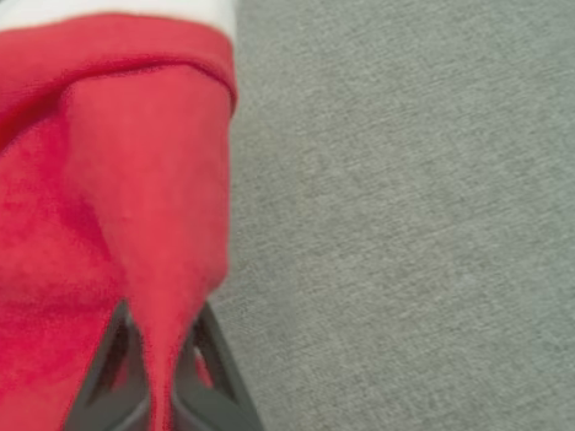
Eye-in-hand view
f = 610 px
When the point at 324,41 and the point at 531,359 are compared by camera distance, the farther is the point at 324,41.
The point at 262,16 is at a depth of 9.2 inches.
From where the picture was taken, the point at 258,134 is about 8.0 inches away.
In camera coordinates, the point at 387,281 has a depth of 7.1 inches.
The distance from the point at 262,16 to the point at 387,281 is 4.5 inches.
When the point at 365,63 and the point at 479,237 are compared by camera distance, the farther is the point at 365,63.
